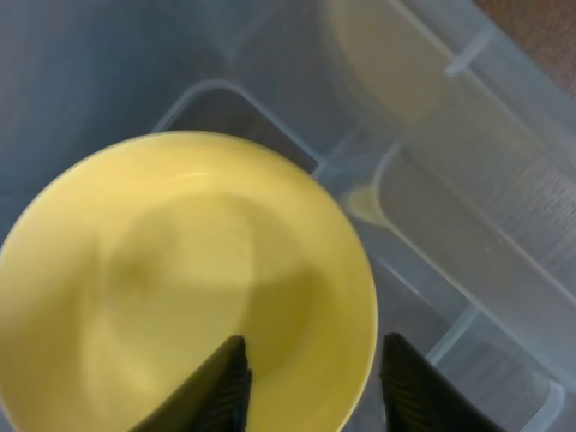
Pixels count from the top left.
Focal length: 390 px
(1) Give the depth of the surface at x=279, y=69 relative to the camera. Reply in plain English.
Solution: It's roughly 18.4 centimeters from the lens.
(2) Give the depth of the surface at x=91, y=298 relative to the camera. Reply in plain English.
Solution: It's roughly 15.7 centimeters from the lens.
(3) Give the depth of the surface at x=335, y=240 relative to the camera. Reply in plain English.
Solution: It's roughly 14.1 centimeters from the lens.
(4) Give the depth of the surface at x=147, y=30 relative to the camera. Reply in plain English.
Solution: It's roughly 18.5 centimeters from the lens.
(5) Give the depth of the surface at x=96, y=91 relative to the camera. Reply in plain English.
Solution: It's roughly 18.7 centimeters from the lens.
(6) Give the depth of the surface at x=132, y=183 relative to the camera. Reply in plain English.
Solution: It's roughly 15.0 centimeters from the lens.
